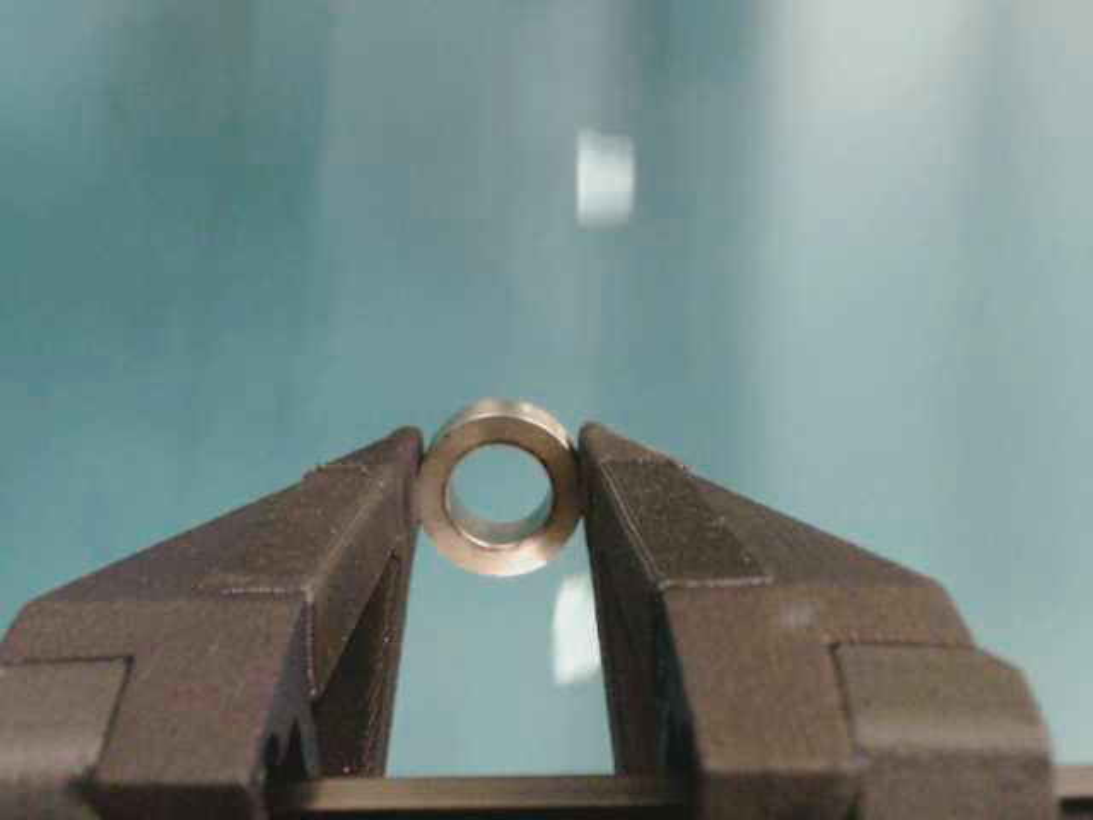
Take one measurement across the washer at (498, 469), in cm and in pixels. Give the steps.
Physical size: about 2.6 cm
Endpoints: (498, 400), (498, 576)
Apparent size = 576 - 400 = 176 px
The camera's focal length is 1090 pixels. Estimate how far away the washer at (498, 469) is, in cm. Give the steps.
Distance = focal length * physical size / apparent size = 1090 * 2.6 / 176 = 16.1 cm
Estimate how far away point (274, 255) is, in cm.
22.6
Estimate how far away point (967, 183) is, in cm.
23.4
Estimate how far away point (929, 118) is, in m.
0.23
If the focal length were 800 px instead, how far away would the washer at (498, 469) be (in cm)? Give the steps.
Distance = focal length * physical size / apparent size = 800 * 2.6 / 176 = 11.8 cm
